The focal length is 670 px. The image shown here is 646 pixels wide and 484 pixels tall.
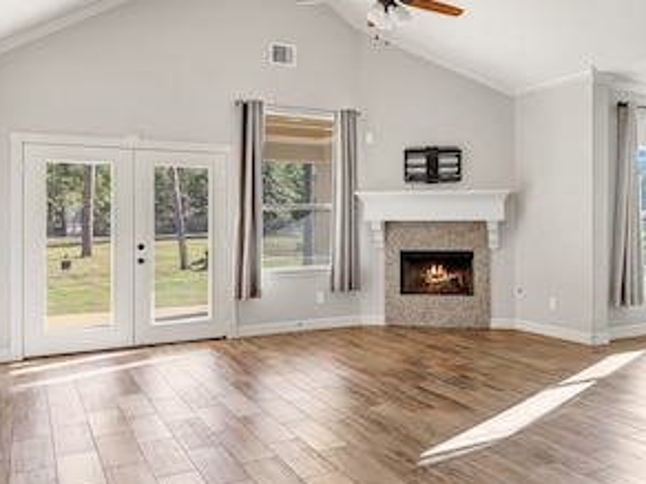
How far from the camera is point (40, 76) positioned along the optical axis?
6761 mm

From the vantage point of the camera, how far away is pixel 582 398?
14.9ft

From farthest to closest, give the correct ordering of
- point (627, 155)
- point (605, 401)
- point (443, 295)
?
1. point (443, 295)
2. point (627, 155)
3. point (605, 401)

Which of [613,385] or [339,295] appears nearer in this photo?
[613,385]

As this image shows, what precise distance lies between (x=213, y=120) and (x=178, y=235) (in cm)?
123

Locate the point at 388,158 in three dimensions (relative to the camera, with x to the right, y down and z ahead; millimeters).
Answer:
(780, -980, 7782)

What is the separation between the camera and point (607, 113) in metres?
6.40

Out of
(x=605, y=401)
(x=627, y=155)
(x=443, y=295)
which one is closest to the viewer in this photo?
(x=605, y=401)

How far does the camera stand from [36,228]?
6.78 m

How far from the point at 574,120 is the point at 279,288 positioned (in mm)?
3657

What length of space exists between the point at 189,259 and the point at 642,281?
473cm

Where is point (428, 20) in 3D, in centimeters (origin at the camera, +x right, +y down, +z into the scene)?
(111, -234, 692)

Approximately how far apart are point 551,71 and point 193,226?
13.2 ft

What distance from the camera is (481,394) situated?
15.8 feet

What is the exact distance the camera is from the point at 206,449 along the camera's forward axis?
405cm

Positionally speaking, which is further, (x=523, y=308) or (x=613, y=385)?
(x=523, y=308)

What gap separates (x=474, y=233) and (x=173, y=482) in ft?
15.7

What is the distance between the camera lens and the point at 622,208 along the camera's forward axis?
6.47 metres

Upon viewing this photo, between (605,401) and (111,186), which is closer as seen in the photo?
(605,401)

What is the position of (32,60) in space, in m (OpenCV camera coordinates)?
(-2.54, -1.66, 6.75)

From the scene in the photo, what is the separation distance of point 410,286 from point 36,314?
3.68m

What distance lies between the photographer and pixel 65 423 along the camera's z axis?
15.6 ft

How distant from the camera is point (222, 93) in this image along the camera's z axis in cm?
735
